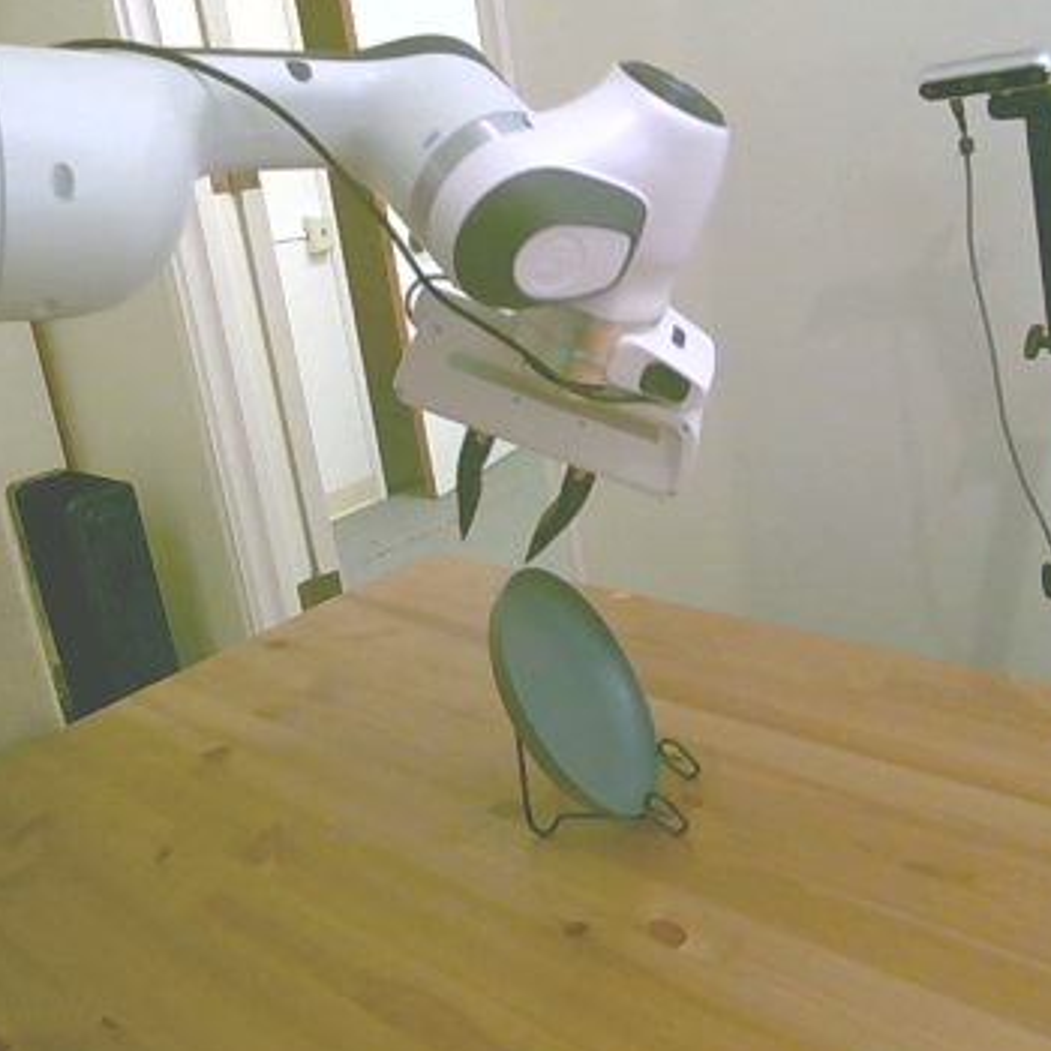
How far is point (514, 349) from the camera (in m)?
0.727
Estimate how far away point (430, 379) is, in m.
0.747
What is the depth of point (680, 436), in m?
0.739
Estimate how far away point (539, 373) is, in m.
0.722
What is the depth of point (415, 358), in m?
0.740
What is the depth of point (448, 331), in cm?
72.7
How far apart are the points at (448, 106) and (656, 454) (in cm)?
25.8
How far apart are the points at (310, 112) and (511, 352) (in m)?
0.191
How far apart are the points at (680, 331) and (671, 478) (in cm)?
9.6
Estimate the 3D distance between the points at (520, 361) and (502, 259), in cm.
15.2
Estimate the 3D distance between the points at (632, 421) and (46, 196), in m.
0.393
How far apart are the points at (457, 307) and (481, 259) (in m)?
0.143
